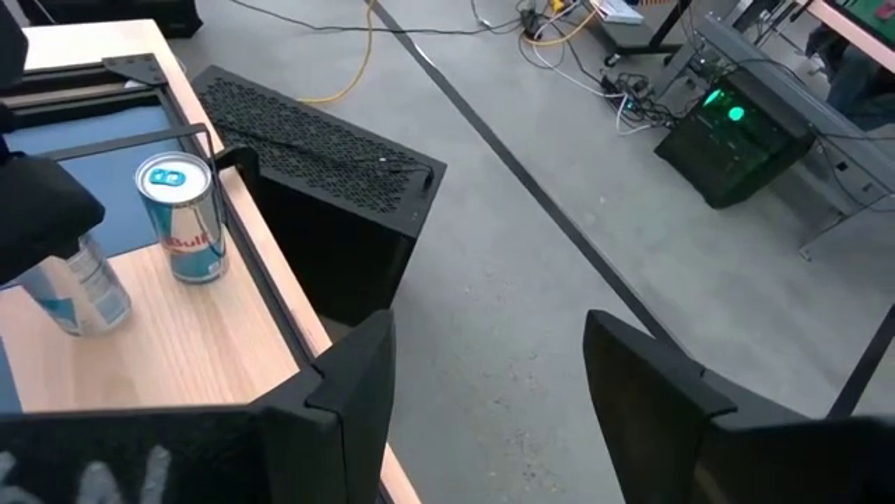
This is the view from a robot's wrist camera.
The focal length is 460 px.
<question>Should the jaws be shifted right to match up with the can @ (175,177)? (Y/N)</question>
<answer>N</answer>
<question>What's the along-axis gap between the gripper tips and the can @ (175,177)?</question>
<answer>0.256 metres</answer>
